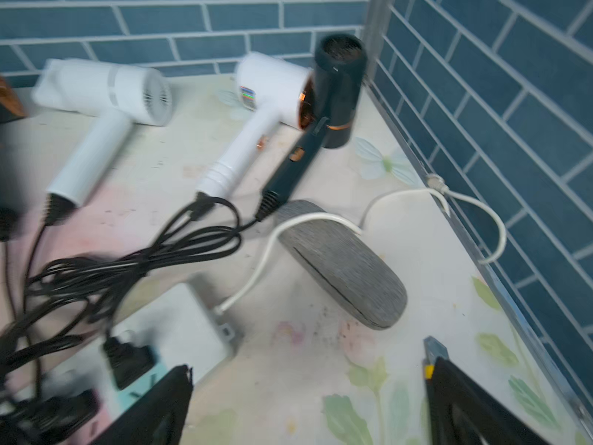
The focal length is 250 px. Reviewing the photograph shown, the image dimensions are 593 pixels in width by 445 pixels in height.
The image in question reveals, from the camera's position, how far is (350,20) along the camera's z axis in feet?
1.485

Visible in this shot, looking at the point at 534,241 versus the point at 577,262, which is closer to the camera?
the point at 577,262

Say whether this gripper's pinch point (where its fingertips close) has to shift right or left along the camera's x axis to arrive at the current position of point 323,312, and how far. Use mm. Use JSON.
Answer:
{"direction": "right", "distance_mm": 25}

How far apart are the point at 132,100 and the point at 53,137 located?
0.129m

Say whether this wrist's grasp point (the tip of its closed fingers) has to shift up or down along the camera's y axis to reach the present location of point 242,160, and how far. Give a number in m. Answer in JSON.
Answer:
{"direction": "up", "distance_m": 0.126}

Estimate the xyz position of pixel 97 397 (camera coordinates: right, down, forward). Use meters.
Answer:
(-0.146, 0.120, 0.184)

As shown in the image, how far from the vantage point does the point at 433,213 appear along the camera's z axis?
0.327m

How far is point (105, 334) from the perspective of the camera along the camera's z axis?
202mm

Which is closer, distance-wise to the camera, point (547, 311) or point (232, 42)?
point (547, 311)

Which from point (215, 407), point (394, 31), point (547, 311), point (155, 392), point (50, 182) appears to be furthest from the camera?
point (394, 31)

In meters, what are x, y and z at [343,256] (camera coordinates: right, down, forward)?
(0.048, 0.032, 0.250)

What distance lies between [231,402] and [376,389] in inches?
5.10

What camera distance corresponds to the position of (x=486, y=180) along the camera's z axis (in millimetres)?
346

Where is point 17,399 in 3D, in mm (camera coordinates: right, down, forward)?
(-206, 122, 188)

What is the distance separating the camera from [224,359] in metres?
0.205

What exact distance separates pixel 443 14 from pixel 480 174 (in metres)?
0.235

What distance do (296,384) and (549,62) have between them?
15.66 inches

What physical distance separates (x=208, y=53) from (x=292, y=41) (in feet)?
0.494

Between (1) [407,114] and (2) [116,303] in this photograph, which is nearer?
(2) [116,303]

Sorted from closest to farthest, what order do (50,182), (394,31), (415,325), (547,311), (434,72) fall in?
(415,325) → (547,311) → (50,182) → (434,72) → (394,31)

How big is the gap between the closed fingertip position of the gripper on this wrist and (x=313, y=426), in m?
0.156

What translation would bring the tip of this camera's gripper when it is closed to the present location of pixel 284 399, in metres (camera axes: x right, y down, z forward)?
(-0.014, 0.092, 0.122)

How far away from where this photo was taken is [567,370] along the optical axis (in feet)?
0.900

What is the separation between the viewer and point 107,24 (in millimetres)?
402

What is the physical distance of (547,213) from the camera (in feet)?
0.908

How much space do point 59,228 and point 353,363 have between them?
0.348 m

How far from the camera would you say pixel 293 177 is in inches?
11.75
